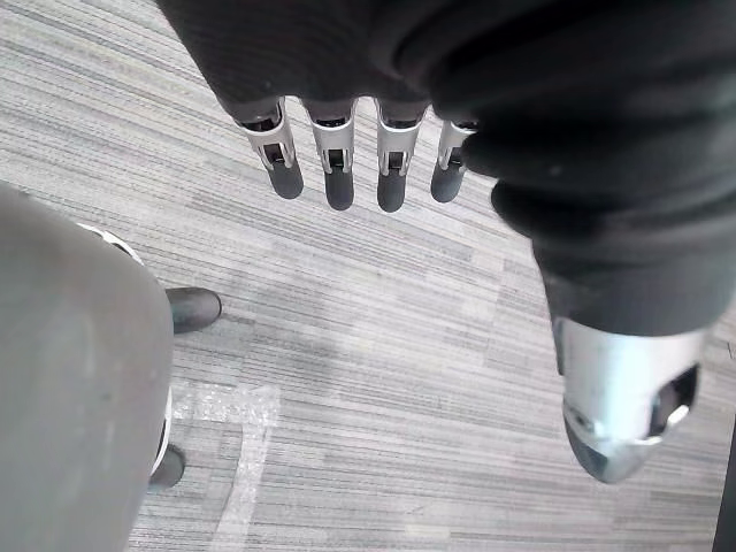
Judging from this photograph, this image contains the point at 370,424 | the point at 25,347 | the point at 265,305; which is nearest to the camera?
the point at 25,347

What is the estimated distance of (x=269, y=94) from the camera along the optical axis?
8.6cm

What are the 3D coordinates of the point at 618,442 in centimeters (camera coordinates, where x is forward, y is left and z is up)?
(8.2, -5.6, -3.7)

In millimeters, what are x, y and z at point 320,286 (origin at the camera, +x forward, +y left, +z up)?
(634, 105, 0)

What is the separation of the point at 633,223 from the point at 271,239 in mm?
600

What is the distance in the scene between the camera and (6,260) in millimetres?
149

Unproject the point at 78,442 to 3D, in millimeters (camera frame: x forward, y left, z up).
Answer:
(168, 145, -75)

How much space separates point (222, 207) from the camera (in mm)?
580

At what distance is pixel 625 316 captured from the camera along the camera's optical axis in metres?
0.066

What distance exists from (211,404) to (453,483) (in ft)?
1.605

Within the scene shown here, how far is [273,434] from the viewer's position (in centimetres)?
59.7

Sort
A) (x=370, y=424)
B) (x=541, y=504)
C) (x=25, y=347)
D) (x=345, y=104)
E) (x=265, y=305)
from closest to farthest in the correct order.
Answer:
1. (x=345, y=104)
2. (x=25, y=347)
3. (x=265, y=305)
4. (x=370, y=424)
5. (x=541, y=504)

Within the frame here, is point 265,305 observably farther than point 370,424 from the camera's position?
No

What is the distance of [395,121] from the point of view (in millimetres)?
120

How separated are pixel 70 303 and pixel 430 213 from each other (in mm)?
625

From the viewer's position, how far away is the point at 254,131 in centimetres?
11.5

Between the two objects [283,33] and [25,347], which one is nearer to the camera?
[283,33]

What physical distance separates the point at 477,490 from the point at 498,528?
9.8 cm

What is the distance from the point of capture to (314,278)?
63.1cm

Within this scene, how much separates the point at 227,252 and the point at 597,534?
1025mm

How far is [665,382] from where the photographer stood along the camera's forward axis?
0.071 meters

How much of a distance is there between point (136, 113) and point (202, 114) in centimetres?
9.4

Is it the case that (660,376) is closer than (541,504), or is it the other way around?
(660,376)
